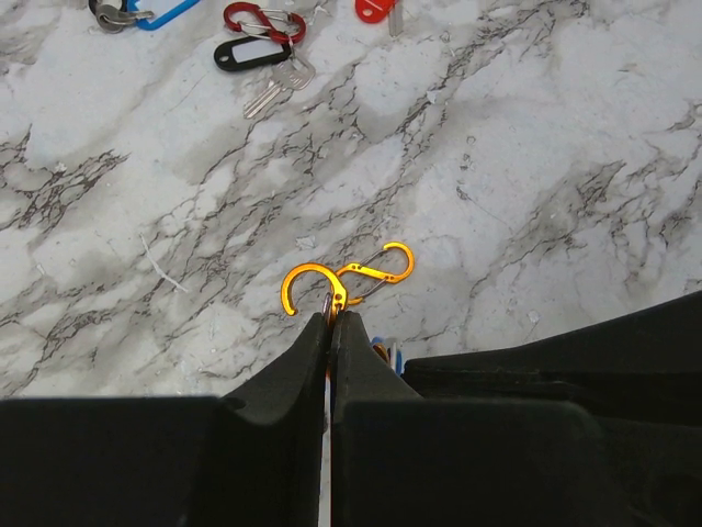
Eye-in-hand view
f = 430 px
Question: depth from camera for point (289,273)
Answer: 230 mm.

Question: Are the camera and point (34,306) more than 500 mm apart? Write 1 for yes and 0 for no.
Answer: 0

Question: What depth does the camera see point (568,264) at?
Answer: 260 mm.

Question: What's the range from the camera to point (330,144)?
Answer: 260 mm.

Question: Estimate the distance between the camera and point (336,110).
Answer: 263 mm.

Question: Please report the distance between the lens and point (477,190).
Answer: 263 mm.

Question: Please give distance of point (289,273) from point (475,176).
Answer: 129 mm.

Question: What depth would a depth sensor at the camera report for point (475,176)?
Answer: 264 mm.

